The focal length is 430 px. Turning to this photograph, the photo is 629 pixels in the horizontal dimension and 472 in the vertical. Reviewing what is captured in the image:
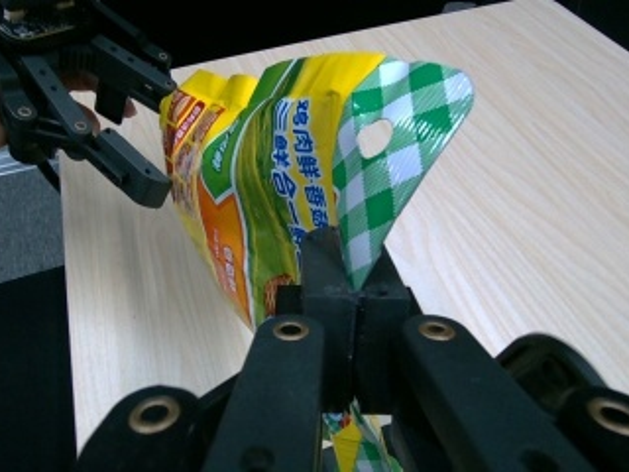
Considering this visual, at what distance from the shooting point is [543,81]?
0.45 m

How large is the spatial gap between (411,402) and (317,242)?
4.0 centimetres

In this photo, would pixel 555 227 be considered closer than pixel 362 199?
No

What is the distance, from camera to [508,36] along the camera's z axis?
0.49m

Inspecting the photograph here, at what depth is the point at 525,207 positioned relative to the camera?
0.35 metres

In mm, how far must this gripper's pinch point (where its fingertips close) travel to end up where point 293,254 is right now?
24

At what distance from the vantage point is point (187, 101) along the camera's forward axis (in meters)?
0.21

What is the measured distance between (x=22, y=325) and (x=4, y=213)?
0.93m

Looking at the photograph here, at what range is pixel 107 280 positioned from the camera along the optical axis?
0.30 m

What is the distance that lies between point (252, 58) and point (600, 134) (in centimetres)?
34.9

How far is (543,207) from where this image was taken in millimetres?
348

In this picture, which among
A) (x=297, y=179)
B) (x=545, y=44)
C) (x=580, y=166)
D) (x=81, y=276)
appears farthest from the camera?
(x=545, y=44)

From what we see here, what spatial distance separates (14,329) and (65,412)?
88 millimetres

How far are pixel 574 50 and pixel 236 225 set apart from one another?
49.3 centimetres

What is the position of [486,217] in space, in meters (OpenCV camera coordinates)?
(0.135, -0.015, 0.341)

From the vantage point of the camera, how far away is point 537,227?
0.34 metres

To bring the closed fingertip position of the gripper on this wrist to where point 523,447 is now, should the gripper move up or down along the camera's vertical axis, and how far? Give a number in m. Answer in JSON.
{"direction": "down", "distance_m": 0.018}

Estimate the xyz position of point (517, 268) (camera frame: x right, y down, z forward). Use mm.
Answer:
(147, 24, 314)

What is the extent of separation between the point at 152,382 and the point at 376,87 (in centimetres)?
24.3

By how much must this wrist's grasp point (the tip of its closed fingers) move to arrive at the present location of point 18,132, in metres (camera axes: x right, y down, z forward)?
(-0.134, -0.052, 0.068)

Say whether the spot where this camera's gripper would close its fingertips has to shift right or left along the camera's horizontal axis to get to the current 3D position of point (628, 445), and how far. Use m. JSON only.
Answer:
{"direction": "right", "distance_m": 0.032}

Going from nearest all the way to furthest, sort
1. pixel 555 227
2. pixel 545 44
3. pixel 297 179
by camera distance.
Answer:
pixel 297 179 → pixel 555 227 → pixel 545 44

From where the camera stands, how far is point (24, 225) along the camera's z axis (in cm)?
106.2

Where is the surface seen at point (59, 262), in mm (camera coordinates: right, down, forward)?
(-613, 64, 1004)

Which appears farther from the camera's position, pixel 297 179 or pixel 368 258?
pixel 297 179

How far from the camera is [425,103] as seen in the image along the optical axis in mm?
75

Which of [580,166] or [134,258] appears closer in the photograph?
[134,258]
